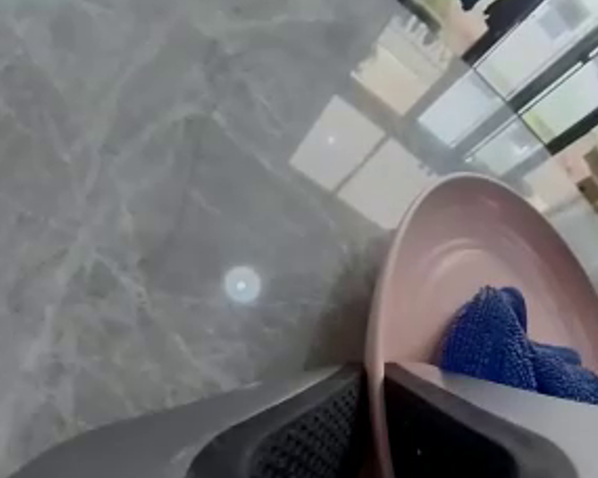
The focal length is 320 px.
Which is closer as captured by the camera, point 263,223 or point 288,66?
point 263,223

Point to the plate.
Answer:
(492, 275)

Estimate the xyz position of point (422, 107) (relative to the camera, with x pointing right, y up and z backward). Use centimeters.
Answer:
(10.8, 11.8, -25.4)

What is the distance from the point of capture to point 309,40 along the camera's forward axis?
8.42 inches

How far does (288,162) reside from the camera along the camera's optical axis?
15.2 centimetres

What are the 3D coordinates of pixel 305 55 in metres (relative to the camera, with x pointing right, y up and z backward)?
(0.001, 0.127, -0.201)

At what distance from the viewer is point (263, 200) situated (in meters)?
0.136

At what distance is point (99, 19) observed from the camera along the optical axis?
0.135 meters

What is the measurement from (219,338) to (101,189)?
0.066 m

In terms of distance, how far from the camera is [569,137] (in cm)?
279.9

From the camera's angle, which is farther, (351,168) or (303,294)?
(351,168)

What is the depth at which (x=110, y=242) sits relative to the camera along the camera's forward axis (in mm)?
102

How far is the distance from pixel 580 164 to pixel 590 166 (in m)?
0.200

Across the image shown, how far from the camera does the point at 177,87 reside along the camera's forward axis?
0.461 feet

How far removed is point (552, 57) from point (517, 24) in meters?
0.551

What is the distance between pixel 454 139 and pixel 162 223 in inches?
9.97

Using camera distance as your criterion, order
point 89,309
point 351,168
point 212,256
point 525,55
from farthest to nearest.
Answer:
1. point 525,55
2. point 351,168
3. point 212,256
4. point 89,309

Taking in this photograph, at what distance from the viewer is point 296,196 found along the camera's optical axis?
5.70 inches
